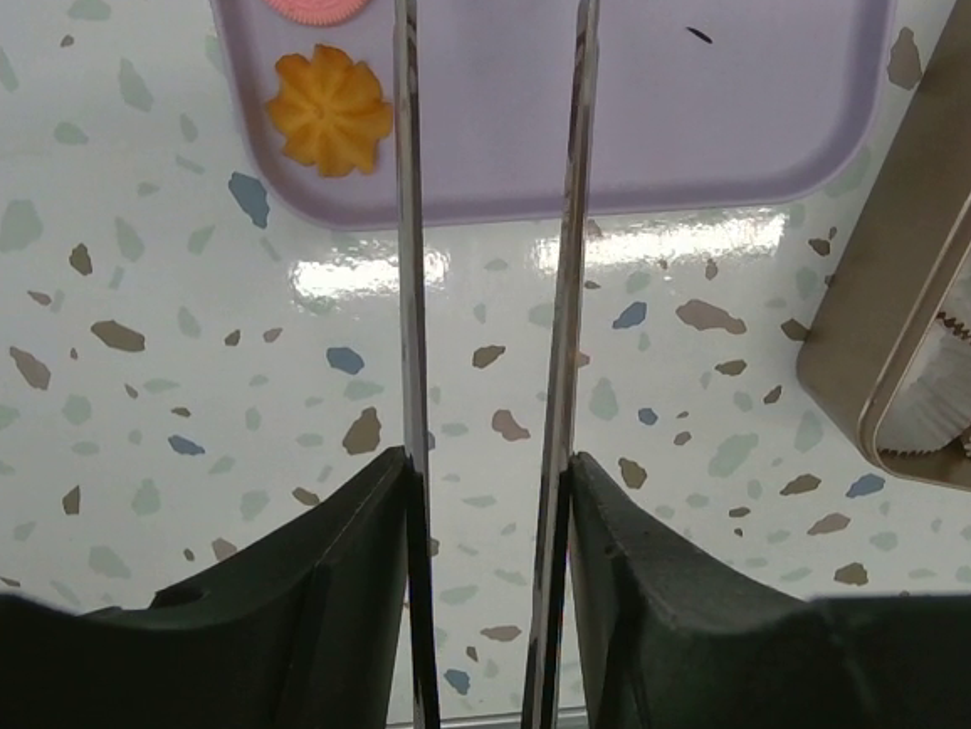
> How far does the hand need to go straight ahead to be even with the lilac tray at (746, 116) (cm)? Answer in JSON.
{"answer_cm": 13.9}
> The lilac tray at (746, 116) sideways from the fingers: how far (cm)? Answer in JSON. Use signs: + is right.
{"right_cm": 8.9}
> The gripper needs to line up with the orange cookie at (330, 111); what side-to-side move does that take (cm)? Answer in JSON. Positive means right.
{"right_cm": -5.7}
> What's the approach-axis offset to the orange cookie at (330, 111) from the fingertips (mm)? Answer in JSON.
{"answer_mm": 129}
